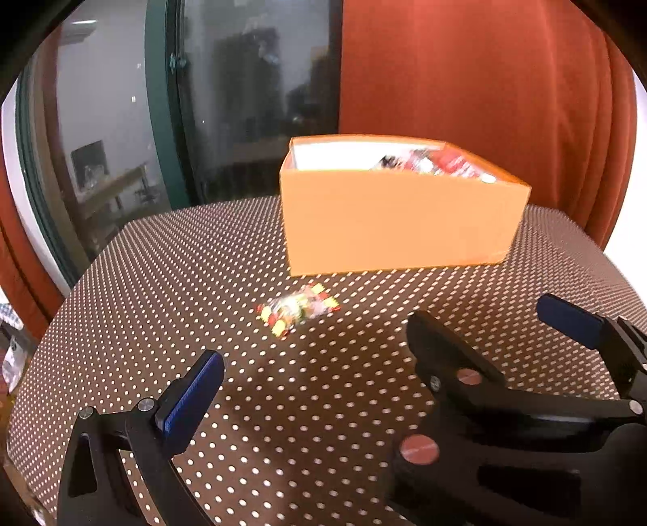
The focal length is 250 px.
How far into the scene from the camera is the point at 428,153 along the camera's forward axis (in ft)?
0.894

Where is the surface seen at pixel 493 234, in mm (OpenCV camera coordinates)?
(218, -59, 268)

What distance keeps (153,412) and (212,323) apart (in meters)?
0.182

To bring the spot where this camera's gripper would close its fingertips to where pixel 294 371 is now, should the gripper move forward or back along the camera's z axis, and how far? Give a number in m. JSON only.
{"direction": "forward", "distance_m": 0.065}

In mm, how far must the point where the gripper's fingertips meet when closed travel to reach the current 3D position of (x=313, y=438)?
81

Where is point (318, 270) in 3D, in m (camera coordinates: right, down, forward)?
(-0.008, -0.011, 0.288)

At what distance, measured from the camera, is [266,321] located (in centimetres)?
23.6

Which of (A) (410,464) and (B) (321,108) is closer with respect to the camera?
(A) (410,464)

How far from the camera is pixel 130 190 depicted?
0.645 metres

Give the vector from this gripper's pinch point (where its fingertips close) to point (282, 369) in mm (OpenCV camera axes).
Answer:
(-36, 40, 67)

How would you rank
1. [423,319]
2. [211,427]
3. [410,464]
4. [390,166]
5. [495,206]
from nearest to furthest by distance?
1. [410,464]
2. [423,319]
3. [211,427]
4. [495,206]
5. [390,166]

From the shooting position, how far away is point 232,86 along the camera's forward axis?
469mm

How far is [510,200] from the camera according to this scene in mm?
235

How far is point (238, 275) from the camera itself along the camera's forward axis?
294 mm

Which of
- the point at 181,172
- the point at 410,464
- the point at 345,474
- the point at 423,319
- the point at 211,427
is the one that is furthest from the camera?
the point at 181,172

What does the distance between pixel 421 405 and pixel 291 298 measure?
0.524ft

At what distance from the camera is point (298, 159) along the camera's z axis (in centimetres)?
42.0

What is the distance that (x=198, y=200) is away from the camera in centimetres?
66.7

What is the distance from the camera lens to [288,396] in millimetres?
178

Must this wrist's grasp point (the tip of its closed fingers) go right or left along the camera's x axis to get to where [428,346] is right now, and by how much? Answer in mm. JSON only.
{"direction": "right", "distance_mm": 34}

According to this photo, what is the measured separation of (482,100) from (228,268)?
1.890 ft

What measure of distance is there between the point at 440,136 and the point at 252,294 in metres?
0.464

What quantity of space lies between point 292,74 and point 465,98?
416 mm

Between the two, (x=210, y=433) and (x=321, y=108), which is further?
(x=321, y=108)

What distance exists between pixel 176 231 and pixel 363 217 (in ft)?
1.177

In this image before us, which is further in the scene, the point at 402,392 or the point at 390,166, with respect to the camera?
the point at 390,166

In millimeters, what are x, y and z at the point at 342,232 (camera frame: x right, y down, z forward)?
(17, -50, 256)
